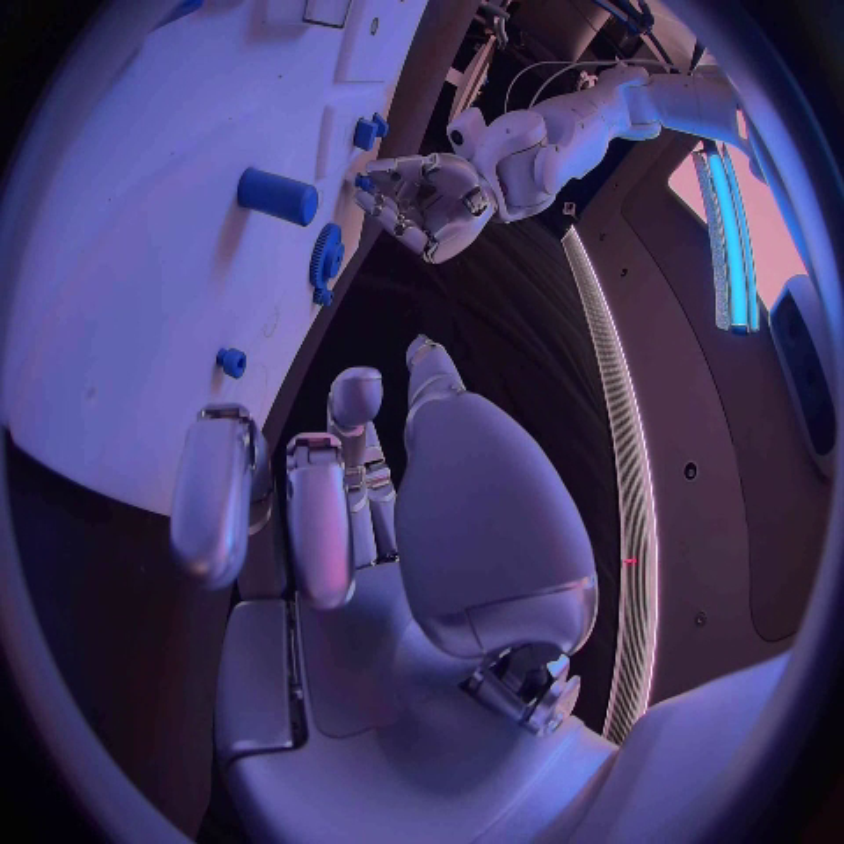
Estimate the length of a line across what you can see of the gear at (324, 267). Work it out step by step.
True size ≈ 7.6 cm
Endpoints: (318, 303), (333, 223)
Size in pixels = √((333 − 318)² + (303 − 223)²) = 81 px
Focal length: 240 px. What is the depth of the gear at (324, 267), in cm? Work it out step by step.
Distance from the camera = focal length × true size / size in pixels = 240 × 7.6 / 81 = 22.5 cm
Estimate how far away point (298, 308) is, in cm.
22.7
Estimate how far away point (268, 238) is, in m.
0.12
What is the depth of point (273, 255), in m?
0.14
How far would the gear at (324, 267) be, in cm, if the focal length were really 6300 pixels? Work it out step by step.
Distance from the camera = focal length × true size / size in pixels = 6300 × 7.6 / 81 = 591.1 cm
